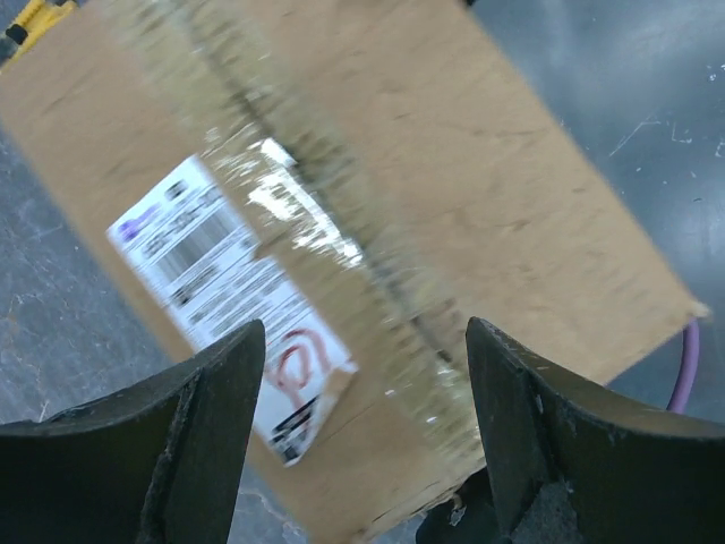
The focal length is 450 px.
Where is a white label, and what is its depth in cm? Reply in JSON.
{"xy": [182, 238], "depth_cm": 18.5}
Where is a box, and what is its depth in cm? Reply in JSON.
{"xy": [459, 209], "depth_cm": 18.5}
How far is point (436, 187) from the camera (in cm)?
18.6
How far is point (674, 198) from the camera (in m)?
0.365
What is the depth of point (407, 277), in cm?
18.7
